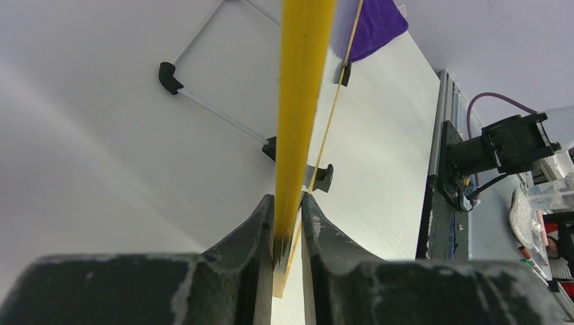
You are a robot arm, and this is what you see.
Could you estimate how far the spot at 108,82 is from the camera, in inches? Roughly 7.8 inches from the viewpoint.
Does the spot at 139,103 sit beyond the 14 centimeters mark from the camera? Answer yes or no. Yes.
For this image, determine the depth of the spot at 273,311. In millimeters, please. Depth: 223 millimeters.
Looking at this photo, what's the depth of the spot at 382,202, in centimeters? Roughly 36.8 centimeters from the viewpoint.
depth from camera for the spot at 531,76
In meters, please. Roughly 0.675 meters from the viewpoint.
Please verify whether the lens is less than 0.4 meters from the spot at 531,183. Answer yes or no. No.
